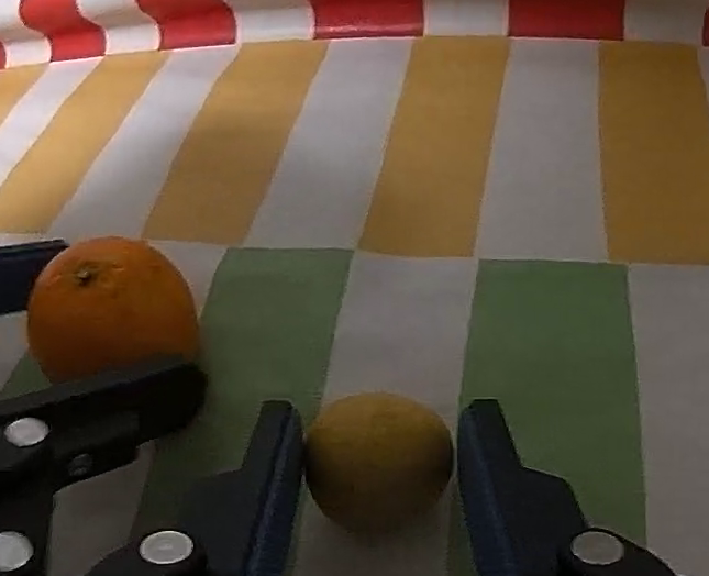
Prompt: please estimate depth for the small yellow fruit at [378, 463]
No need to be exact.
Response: Roughly 12 cm from the viewpoint.

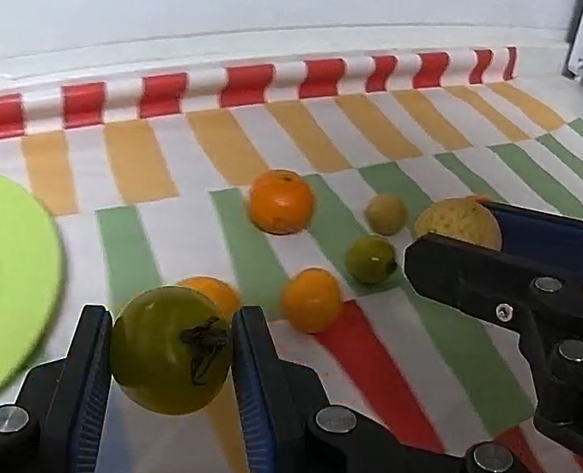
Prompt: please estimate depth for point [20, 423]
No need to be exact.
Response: Roughly 7 cm from the viewpoint.

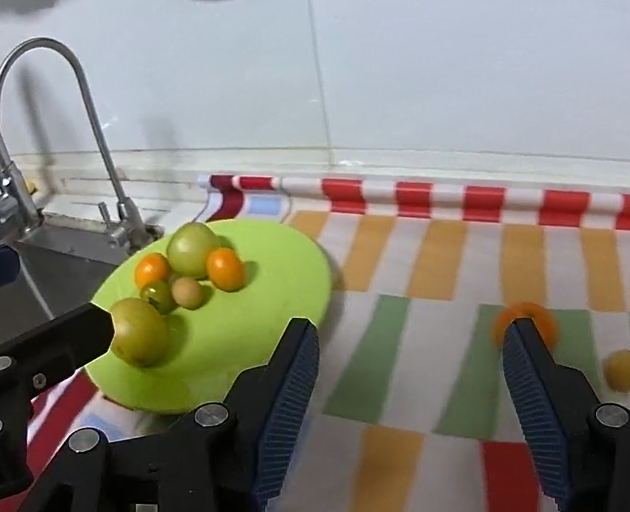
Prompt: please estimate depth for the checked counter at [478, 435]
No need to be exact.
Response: Roughly 24 cm from the viewpoint.

